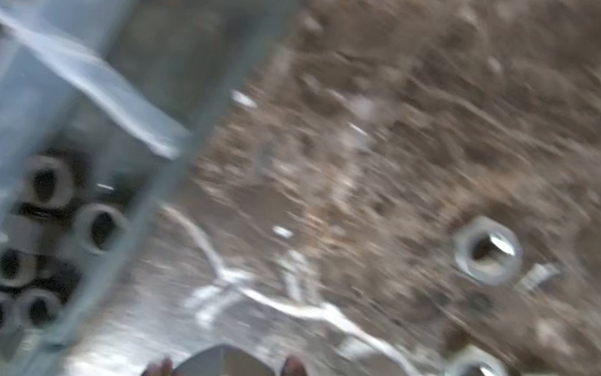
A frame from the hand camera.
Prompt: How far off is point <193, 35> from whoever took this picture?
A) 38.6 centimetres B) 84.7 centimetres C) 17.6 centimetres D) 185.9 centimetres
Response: C)

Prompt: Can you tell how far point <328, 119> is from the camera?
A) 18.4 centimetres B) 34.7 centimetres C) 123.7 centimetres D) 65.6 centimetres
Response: A)

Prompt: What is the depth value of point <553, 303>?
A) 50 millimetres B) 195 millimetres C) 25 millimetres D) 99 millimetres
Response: B)

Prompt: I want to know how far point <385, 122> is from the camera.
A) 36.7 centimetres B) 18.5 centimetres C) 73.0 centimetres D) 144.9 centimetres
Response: B)

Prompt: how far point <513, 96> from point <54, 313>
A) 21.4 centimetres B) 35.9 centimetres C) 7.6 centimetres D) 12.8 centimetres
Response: A)

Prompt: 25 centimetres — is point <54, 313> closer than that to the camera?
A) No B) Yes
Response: B)

